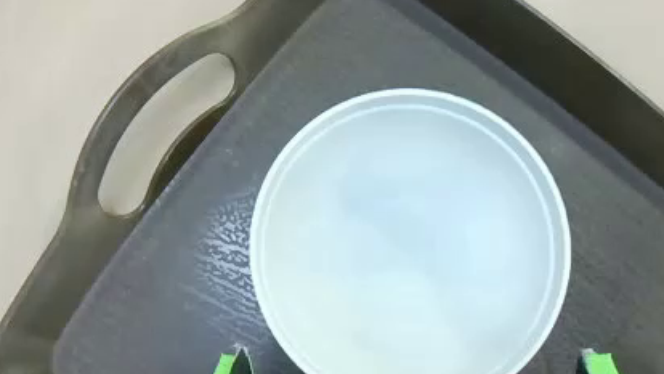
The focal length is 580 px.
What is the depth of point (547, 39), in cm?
25.5
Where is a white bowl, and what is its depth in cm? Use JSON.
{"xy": [411, 231], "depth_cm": 24.5}
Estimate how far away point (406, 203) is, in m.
0.246
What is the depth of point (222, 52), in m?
0.236
